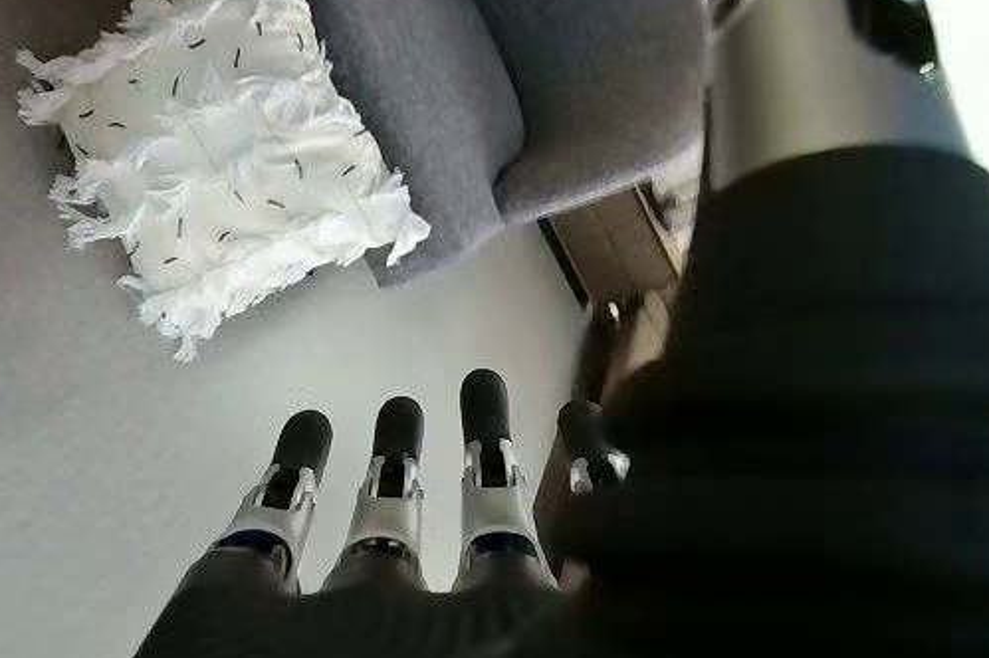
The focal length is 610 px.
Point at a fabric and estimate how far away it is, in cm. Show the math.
Location: (234, 177)
Edges: (133, 3), (276, 290)
Apparent size = √((276 - 133)² + (290 - 3)²) = 321 px
Actual size ≈ 38.7 cm
Depth = focal length · actual size / apparent size = 610 · 38.7 / 321 = 73.5 cm
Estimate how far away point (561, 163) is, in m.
0.973
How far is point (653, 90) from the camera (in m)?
1.133
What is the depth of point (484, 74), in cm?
111.8
